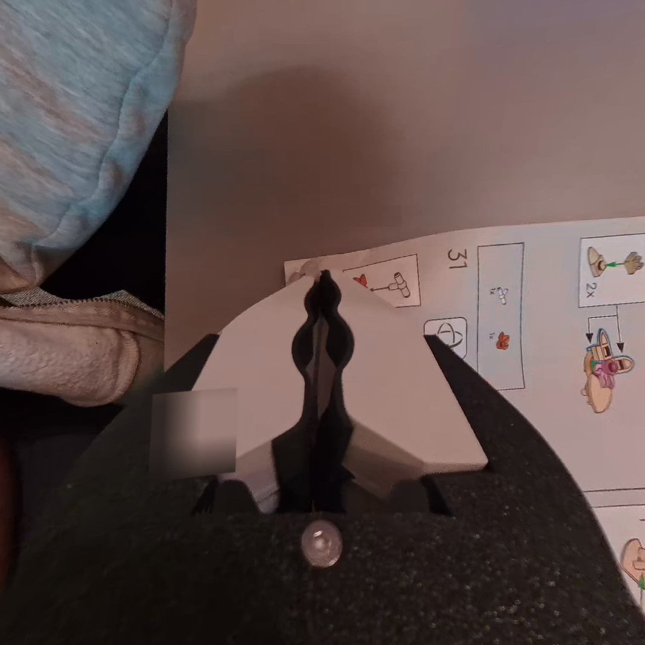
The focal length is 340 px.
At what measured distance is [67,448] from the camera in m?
0.22

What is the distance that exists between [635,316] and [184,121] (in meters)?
0.23

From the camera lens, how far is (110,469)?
6.4cm

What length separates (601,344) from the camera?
0.436 feet

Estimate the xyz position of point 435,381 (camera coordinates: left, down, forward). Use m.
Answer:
(-0.027, 0.013, 0.082)

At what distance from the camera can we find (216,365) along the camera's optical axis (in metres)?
0.09

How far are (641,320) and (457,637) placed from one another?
0.480 feet

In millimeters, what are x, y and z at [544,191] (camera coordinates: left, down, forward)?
(-100, -59, 150)

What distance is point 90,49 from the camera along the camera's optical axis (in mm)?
111

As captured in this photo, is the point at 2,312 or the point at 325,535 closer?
the point at 325,535

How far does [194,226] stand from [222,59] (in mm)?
107

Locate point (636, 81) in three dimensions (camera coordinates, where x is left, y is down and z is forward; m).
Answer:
(-0.151, -0.117, 0.158)

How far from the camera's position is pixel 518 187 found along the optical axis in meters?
0.15

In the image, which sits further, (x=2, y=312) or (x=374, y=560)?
(x=2, y=312)

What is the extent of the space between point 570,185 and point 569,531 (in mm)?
151

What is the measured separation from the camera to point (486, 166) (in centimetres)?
15.6

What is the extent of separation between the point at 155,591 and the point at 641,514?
15.1 centimetres

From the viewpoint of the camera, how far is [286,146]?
0.558 feet

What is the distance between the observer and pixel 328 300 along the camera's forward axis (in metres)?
0.12

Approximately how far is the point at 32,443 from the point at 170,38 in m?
0.24
